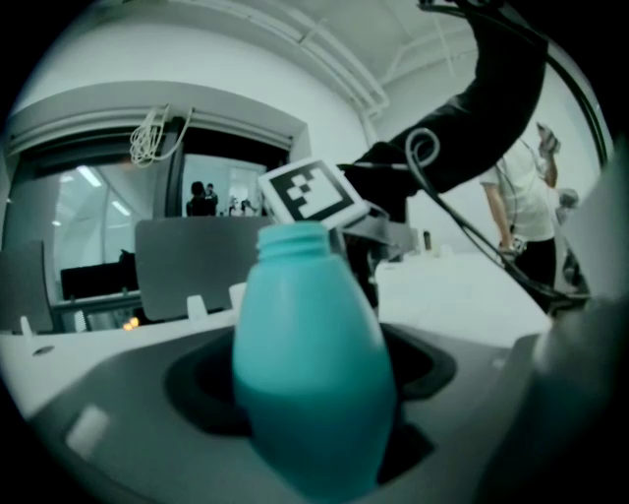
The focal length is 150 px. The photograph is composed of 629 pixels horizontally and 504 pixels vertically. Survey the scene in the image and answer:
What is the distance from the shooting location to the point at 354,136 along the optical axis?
4.343ft

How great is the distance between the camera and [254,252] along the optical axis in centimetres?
39.3

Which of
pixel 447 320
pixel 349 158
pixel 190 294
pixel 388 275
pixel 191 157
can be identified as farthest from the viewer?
pixel 349 158

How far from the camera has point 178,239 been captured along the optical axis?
27.5 cm

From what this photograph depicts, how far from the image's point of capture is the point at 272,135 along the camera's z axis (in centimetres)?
83.3

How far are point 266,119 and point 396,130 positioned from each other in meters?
1.788

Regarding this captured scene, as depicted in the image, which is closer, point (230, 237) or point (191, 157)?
point (230, 237)

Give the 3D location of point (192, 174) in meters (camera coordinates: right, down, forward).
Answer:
(-0.850, -0.539, 0.768)

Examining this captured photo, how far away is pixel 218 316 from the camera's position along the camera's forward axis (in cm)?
30.6

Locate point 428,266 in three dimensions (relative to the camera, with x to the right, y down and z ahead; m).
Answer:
(0.532, 0.061, 0.599)

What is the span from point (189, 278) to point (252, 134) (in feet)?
3.116

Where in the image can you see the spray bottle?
(309, 324)

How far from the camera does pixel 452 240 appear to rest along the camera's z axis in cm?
127.1

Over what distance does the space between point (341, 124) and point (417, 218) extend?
4.341ft

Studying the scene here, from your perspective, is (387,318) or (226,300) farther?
(226,300)

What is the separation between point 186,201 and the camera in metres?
0.753

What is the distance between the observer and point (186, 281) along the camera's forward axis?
281 mm

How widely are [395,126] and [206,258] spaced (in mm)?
2494
